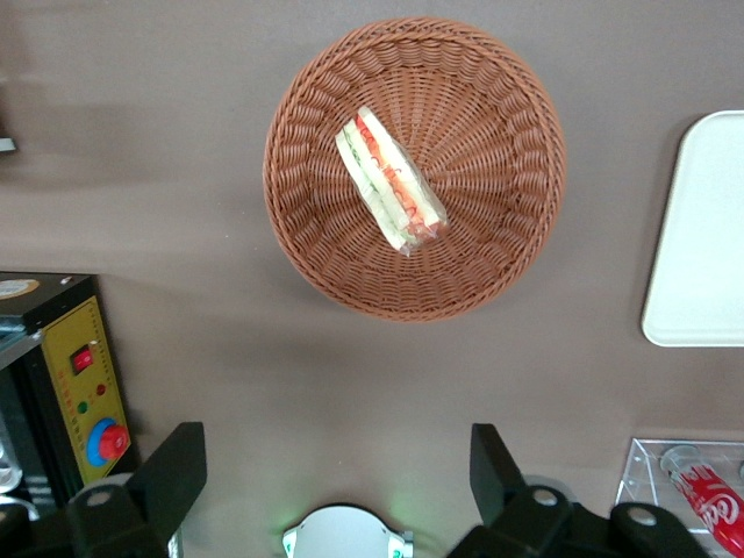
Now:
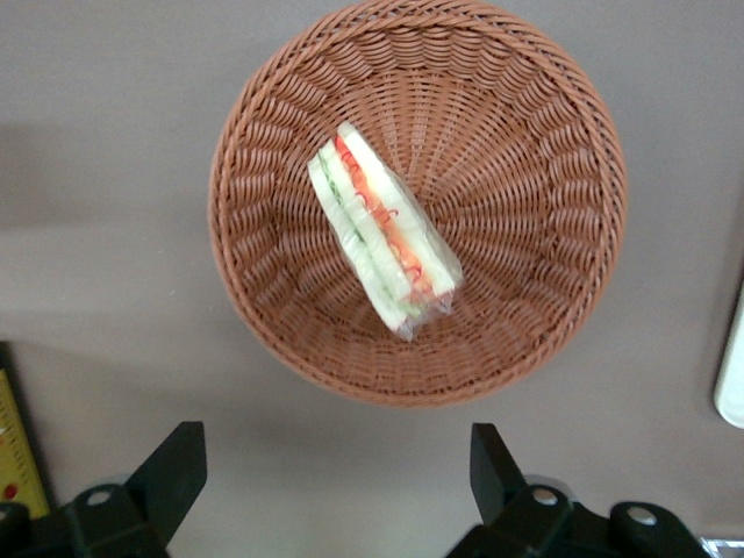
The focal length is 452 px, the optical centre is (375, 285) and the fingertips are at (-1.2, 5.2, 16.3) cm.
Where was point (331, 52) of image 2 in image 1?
[355, 56]
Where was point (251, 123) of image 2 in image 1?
[296, 106]
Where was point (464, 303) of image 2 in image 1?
[450, 245]
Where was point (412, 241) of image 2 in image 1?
[411, 189]
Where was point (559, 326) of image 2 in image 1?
[518, 259]
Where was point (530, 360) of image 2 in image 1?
[497, 286]
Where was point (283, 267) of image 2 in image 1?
[313, 216]
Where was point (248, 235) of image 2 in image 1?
[289, 189]
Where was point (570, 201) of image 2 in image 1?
[528, 167]
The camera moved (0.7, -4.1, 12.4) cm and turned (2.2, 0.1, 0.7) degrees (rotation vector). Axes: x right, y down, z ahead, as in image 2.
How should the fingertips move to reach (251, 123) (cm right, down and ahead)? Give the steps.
In image 1: (296, 106)
Lens distortion: small
Corrected for the turn = (296, 106) rotated by (-2.2, -0.1, -0.7) degrees = (294, 127)
Disparity in x = 294 - 251 = 43 px
Pixels from centre = 294 - 375 = -81 px
Depth = (focal length · move right - pixels from centre · move ahead) / disparity = (452 · 0.7 - (-81) · 12.4) / 43 = (316.4 - (-1004.4)) / 43 = 1320.8 / 43 = 30.7 cm
Right of the camera = (x - centre x) · depth / focal length = (251 - 375) · 30.7 / 452 = -8.4 cm
Down from the camera = (y - centre y) · depth / focal length = (123 - 285) · 30.7 / 452 = -11.0 cm
From the fingertips = (right, down, depth) - fingertips = (-8.4, -11.0, 30.7) - (-1.2, 5.2, 16.3) = (-7.2, -16.2, 14.4) cm
Would closing now pinch that exact spot? no
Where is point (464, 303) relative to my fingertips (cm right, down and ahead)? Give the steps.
In image 1: (450, 245)
Lens distortion: small
Corrected for the turn = (450, 245) rotated by (-2.2, -0.1, -0.7) degrees = (449, 262)
Disparity in y = 262 - 303 = -41 px
Pixels from centre = 262 - 285 = -23 px
Depth = (focal length · move down - pixels from centre · move ahead) / disparity = (452 · (-4.1) - (-23) · 12.4) / (-41) = (-1853.2 - (-285.2)) / (-41) = -1568 / (-41) = 38.2 cm
Right of the camera = (x - centre x) · depth / focal length = (464 - 375) · 38.2 / 452 = 7.5 cm
Down from the camera = (y - centre y) · depth / focal length = (303 - 285) · 38.2 / 452 = 1.5 cm
From the fingertips = (right, down, depth) - fingertips = (7.5, 1.5, 38.2) - (-1.2, 5.2, 16.3) = (8.7, -3.7, 21.9) cm
Would closing now pinch that exact spot? no
